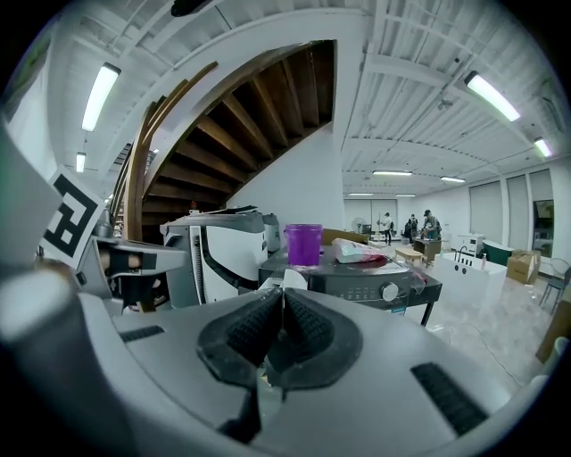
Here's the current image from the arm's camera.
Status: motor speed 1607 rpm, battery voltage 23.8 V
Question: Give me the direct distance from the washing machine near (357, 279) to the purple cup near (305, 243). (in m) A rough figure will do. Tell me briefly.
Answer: Just about 0.2m.

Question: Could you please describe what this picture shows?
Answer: A fisheye view over a gripper shows a bright white workshop-like room with a wooden staircase overhead, appliances, a purple container, cardboard boxes and a few people in the background.

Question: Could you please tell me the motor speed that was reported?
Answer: The reported motor speed is 1607 rpm.

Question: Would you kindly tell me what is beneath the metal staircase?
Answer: The staircase is wooden, with white appliances beneath it.

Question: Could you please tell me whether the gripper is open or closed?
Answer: It looks closed.

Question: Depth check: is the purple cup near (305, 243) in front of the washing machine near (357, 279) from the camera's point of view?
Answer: Nope

